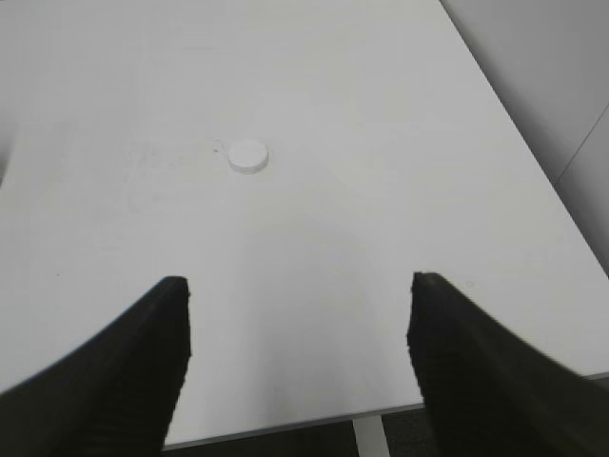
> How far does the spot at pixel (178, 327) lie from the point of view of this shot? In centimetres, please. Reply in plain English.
The depth is 10.8cm.
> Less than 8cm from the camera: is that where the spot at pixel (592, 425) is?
yes
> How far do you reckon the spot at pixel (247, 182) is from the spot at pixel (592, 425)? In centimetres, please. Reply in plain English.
Approximately 40.6cm.
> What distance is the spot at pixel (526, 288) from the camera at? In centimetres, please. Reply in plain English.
Its depth is about 39.1cm.
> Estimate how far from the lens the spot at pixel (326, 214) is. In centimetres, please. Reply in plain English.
43.1cm.
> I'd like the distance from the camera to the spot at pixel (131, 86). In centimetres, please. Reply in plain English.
Estimated at 53.1cm.
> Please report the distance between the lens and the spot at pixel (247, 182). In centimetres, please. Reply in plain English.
About 45.2cm from the camera.
